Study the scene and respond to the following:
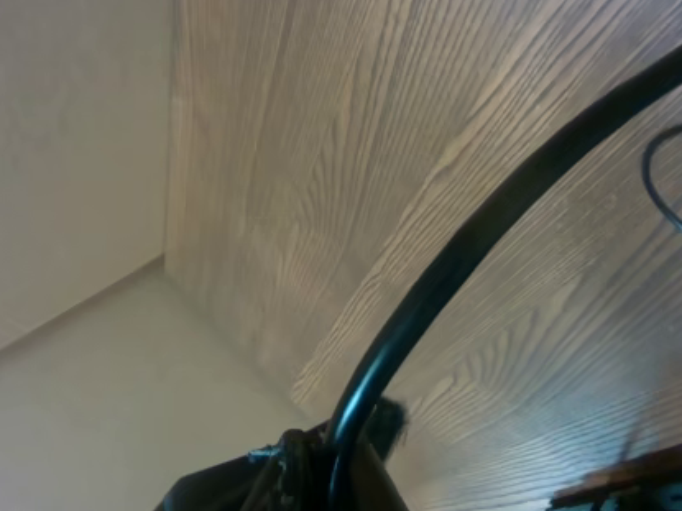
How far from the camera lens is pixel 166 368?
1.05m

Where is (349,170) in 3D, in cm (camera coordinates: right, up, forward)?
(0.9, 9.5, 59.6)

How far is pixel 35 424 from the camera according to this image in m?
0.92

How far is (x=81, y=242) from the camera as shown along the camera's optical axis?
0.85 m

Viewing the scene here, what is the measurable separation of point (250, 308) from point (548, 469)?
1.787 feet

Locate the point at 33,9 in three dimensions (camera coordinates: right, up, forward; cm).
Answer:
(-30.0, 24.0, 51.7)

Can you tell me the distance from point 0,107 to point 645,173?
62.2cm

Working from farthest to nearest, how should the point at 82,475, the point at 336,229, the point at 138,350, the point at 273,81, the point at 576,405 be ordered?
the point at 138,350 > the point at 82,475 > the point at 336,229 > the point at 273,81 > the point at 576,405

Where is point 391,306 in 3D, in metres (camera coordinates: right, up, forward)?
(0.064, -0.065, 0.679)

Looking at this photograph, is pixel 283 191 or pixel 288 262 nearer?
pixel 283 191

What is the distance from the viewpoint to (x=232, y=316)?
102.6cm

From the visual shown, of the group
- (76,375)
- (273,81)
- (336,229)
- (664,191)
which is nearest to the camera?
(664,191)

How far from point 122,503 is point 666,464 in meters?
0.83

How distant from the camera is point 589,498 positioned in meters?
0.60

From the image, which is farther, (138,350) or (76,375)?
(138,350)

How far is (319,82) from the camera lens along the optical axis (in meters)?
0.56

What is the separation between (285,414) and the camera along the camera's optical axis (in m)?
1.06

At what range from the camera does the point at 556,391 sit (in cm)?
56.9

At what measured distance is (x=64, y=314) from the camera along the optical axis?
1019 millimetres

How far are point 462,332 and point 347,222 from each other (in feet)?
0.62

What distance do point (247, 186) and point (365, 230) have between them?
0.21 meters

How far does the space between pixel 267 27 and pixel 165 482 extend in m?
0.78

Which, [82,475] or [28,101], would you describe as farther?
[82,475]
